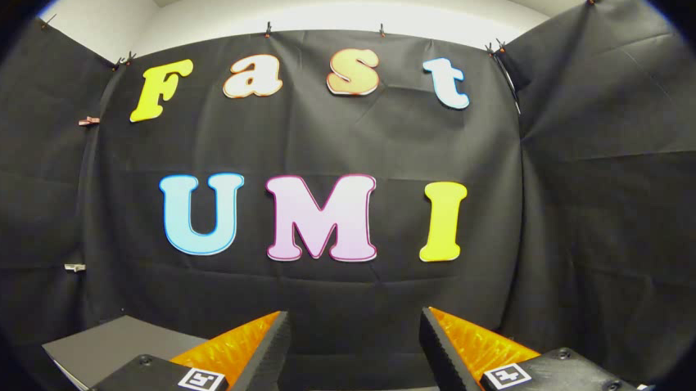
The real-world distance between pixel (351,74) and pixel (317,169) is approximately 0.430 meters.
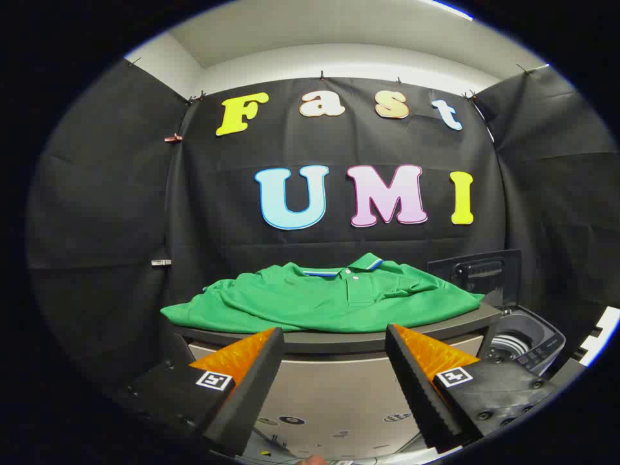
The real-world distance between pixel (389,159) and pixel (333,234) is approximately 0.481 meters.
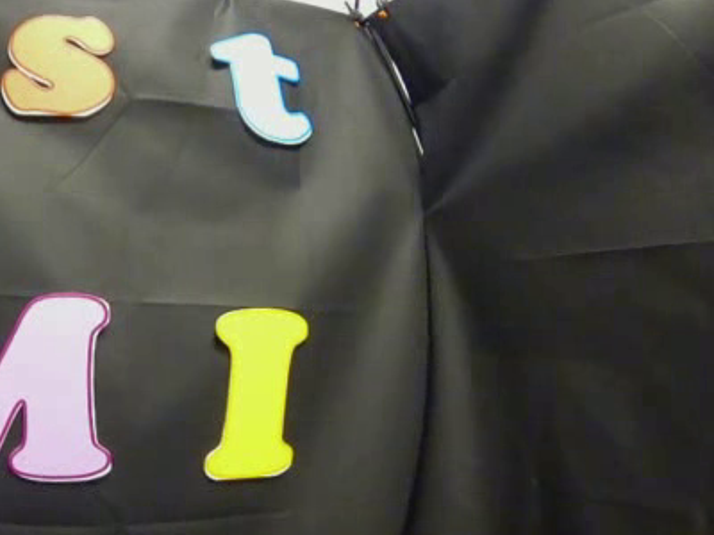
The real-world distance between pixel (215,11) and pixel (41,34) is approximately 0.351 meters.
